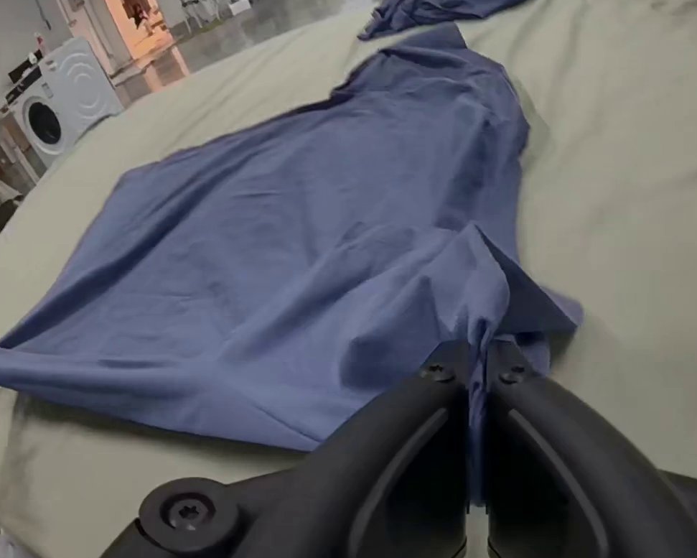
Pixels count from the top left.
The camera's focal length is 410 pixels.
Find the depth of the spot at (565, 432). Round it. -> 7 centimeters.
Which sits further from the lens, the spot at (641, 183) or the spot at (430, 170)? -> The spot at (430, 170).
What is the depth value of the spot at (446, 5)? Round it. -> 58 centimeters.
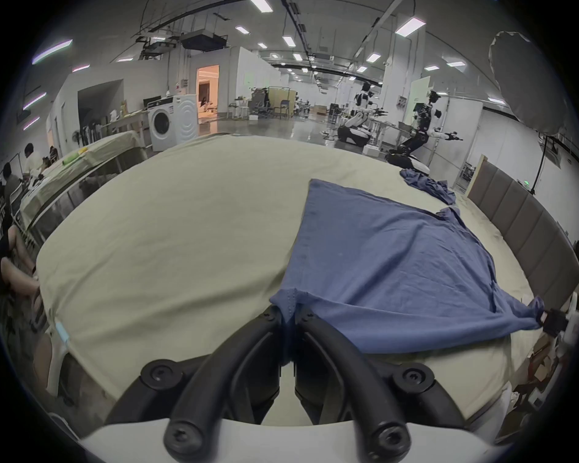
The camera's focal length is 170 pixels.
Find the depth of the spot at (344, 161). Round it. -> 72 centimeters.
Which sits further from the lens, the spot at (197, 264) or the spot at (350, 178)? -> The spot at (350, 178).
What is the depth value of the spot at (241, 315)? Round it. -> 18 centimeters.
